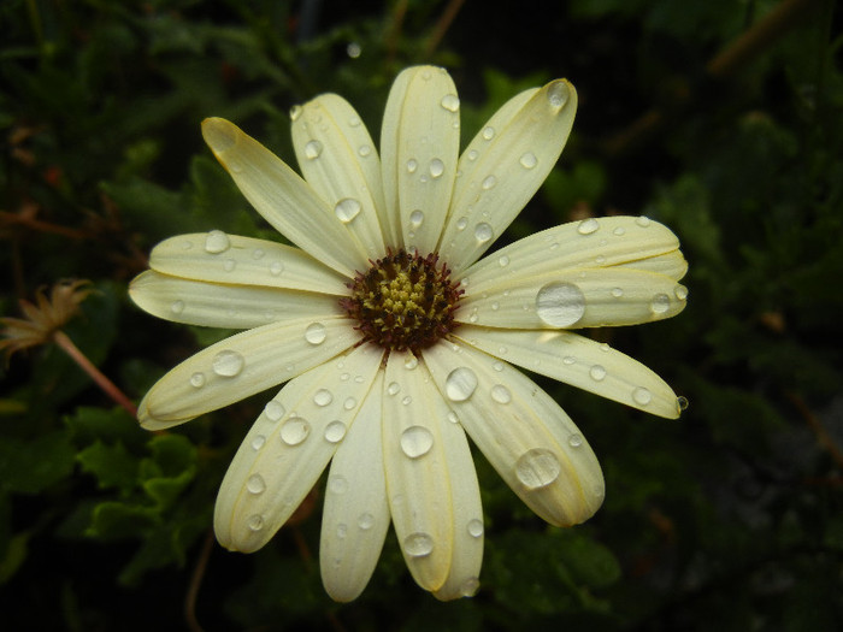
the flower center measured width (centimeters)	1.1
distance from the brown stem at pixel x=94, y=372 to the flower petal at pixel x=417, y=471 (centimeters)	4.1
